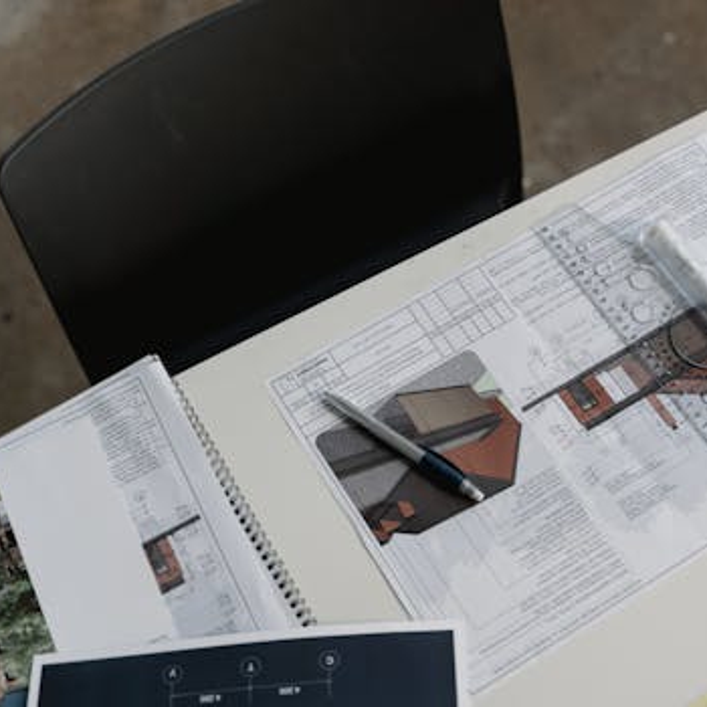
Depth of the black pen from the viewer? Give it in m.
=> 1.37
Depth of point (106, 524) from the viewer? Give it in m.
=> 1.35
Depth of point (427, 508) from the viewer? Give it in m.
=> 1.36
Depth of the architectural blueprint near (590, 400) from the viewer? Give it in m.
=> 1.39
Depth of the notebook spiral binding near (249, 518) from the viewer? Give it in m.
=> 1.35
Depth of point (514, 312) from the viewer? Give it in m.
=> 1.43
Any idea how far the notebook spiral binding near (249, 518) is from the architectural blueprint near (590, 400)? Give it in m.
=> 0.27
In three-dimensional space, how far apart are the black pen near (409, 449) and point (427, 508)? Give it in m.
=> 0.05
